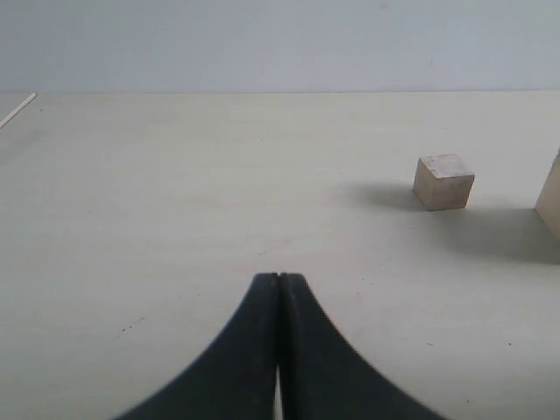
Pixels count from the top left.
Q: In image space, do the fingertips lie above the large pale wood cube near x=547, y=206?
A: No.
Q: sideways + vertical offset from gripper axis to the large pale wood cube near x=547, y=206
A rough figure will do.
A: You'd move 25 centimetres to the right and 9 centimetres down.
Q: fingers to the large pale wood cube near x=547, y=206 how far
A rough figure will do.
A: 39 centimetres in a straight line.
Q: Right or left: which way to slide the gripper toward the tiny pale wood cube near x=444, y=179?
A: Right!
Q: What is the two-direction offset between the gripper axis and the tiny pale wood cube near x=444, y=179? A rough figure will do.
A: To center the tiny pale wood cube near x=444, y=179 on the tool axis, the gripper moves 15 centimetres to the right and 6 centimetres down.
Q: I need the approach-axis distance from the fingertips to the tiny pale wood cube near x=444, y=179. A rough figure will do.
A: 29 centimetres more.
